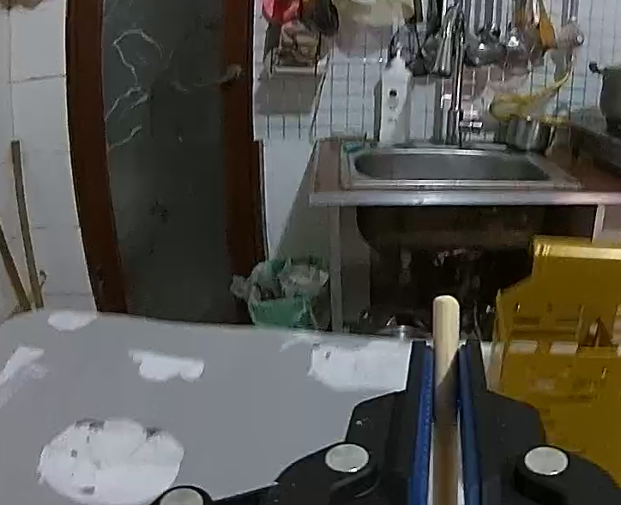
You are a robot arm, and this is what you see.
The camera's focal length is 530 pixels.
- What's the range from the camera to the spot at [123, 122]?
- Approx. 1.59 m.
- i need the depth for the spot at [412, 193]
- Approx. 1.00 m.
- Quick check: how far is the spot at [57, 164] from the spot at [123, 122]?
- Approx. 0.28 m.
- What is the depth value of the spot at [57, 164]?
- Approx. 1.62 m.
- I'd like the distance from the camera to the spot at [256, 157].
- Approx. 1.59 m.
